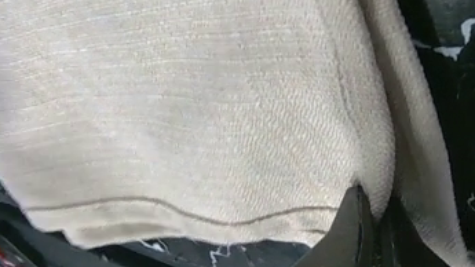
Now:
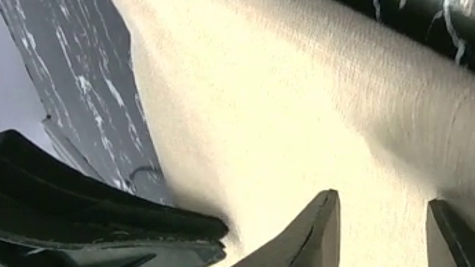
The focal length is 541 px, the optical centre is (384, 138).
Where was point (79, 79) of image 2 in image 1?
out of view
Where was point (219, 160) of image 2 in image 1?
out of view
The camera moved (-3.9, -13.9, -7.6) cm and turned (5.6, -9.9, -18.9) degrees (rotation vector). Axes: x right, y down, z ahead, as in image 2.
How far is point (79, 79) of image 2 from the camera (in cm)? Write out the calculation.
Match in image 1: out of view, so can't triangulate
Depth by eye ≈ 43.8 cm
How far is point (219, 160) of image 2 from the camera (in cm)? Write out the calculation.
Match in image 1: out of view, so can't triangulate
Depth by eye ≈ 26.6 cm
